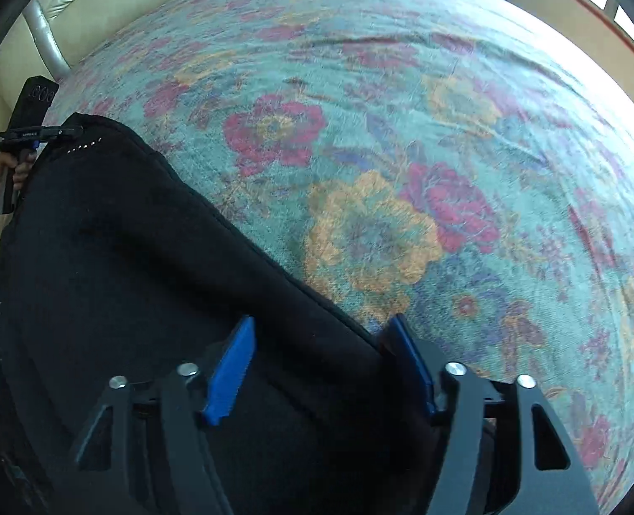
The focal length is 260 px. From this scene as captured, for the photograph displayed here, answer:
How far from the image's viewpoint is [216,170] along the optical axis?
160 millimetres

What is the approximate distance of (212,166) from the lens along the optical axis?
0.16 meters

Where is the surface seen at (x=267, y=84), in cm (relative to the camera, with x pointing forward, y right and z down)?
(18.8, -4.4, -15.2)

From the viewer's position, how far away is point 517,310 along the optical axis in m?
0.12

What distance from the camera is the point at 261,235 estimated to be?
0.14 m

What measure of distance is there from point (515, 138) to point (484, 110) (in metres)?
0.04

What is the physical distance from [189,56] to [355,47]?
0.698 feet

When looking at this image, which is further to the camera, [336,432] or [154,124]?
[154,124]

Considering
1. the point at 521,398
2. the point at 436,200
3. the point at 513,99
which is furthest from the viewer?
the point at 513,99

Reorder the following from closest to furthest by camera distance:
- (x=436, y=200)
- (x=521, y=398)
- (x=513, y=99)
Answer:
(x=521, y=398) < (x=436, y=200) < (x=513, y=99)

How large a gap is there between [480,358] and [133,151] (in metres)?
0.28

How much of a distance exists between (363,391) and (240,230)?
10.8cm

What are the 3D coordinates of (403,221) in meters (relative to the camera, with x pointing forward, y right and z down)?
(0.142, 0.049, -0.021)

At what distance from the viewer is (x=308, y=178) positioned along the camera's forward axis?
0.15 m

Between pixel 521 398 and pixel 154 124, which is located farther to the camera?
pixel 154 124

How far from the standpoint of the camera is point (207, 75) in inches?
8.05

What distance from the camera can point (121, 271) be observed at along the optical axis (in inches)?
4.93

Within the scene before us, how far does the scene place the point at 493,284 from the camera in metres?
0.13

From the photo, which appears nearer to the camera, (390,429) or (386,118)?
(390,429)

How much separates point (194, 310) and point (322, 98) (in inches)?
6.87

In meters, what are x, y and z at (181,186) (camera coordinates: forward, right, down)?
(0.142, -0.085, -0.044)

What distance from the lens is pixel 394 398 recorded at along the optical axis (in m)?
0.10

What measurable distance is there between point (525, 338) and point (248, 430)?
164 mm
